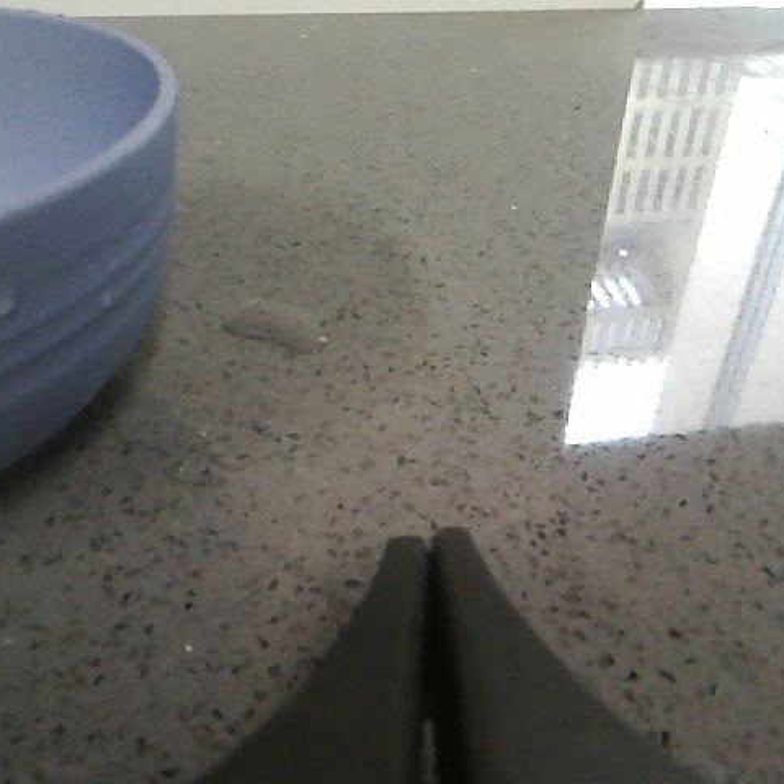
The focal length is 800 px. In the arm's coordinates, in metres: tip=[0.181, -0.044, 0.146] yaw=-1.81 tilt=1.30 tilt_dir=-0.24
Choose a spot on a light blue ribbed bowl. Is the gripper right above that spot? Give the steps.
Light blue ribbed bowl: pixel (22, 244)
Where the gripper would land: (438, 713)
Gap right in the picture ≈ -0.065 m
Gap up in the picture ≈ 0.041 m
Picture right, in the arm's axes = (cos(yaw), sin(yaw)) = (cos(-1.81), sin(-1.81)) = (-0.237, -0.972)
Picture up, in the arm's axes = (-sin(yaw), cos(yaw)) = (0.972, -0.237)
Move = gap right × picture right + gap up × picture up = -0.065 × (-0.237, -0.972) + 0.041 × (0.972, -0.237) = (0.055, 0.053) m
New position = tip + move = (0.181, -0.044) + (0.055, 0.053) = (0.236, 0.009) m
Distance to move = √(0.055² + 0.053²) = 0.076 m
Lined up (within 0.02 m)? 0.076 ≥ 0.02, so no
